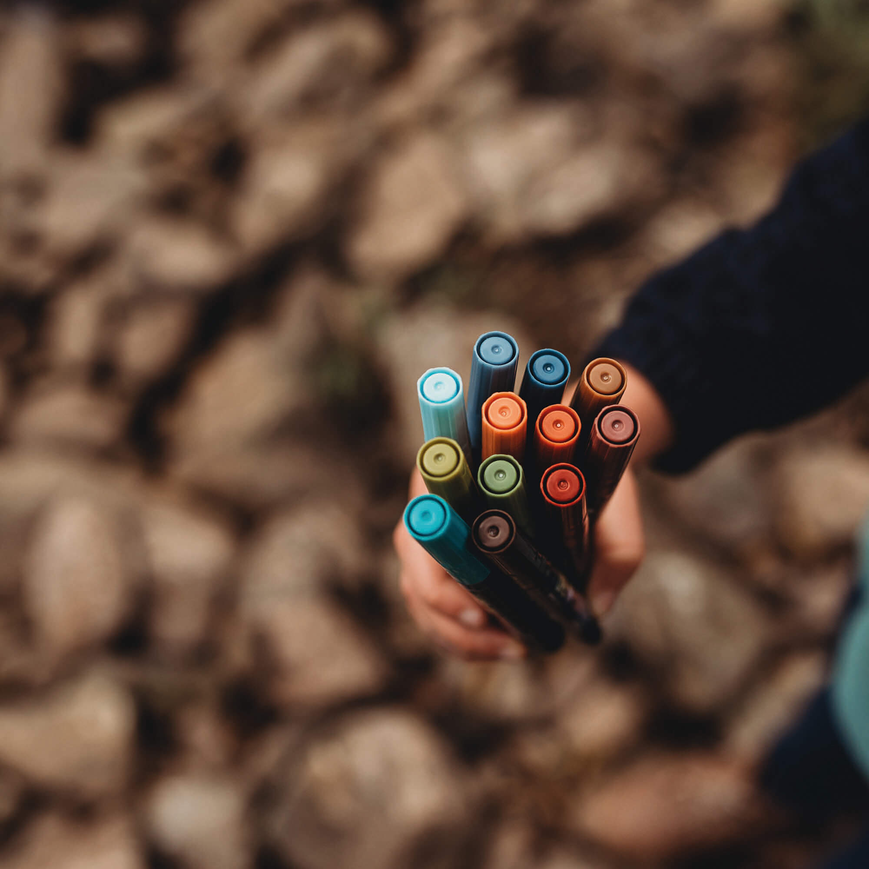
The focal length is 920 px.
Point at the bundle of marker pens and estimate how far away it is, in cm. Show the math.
Position in the image: (521, 483)
Edge pixels: (503, 332), (524, 642)
Apparent size = √((524 - 503)² + (642 - 332)²) = 311 px
Physical size ≈ 7.5 cm
Distance = focal length × physical size / apparent size = 920 × 7.5 / 311 = 22.2 cm
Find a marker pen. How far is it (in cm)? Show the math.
Position in the image: (477, 572)
Edge pixels: (409, 503), (555, 649)
Apparent size = √((555 - 409)² + (649 - 503)²) = 206 px
Physical size ≈ 5.1 cm
Distance = focal length × physical size / apparent size = 920 × 5.1 / 206 = 22.8 cm
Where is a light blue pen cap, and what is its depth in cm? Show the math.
Position in the image: (489, 376)
Edge pixels: (471, 446), (502, 332)
Apparent size = √((502 - 471)² + (446 - 332)²) = 118 px
Physical size ≈ 2.9 cm
Distance = focal length × physical size / apparent size = 920 × 2.9 / 118 = 22.6 cm
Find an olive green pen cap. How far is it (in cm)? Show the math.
Position in the image: (505, 489)
Edge pixels: (488, 457), (532, 536)
Apparent size = √((532 - 488)² + (536 - 457)²) = 90 px
Physical size ≈ 2.1 cm
Distance = focal length × physical size / apparent size = 920 × 2.1 / 90 = 21.5 cm
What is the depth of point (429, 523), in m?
0.21
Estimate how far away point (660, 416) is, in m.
0.28
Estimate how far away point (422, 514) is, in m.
0.21
